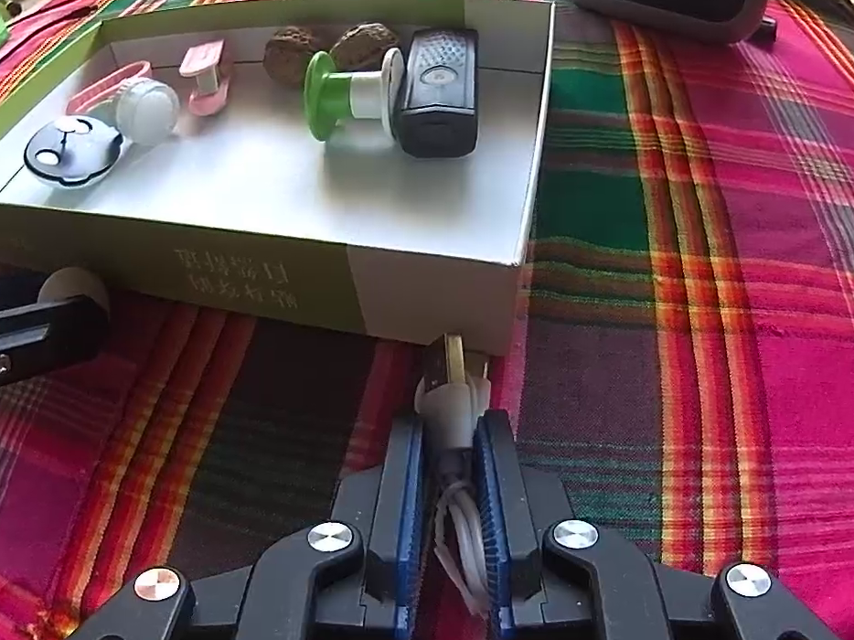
Prompt: Quick one: is the black remote at (x=434, y=111) under 40 millimeters wide?
Response: yes

Prompt: If I'm looking through this camera, how far away is the shallow green-and-white cardboard box? Tell me briefly.
Response: Looks like 117 millimeters.

Prompt: How far off is the black remote at (x=434, y=111) from whoever took this picture? Tell me briefly.
Response: It's roughly 174 millimeters from the lens.

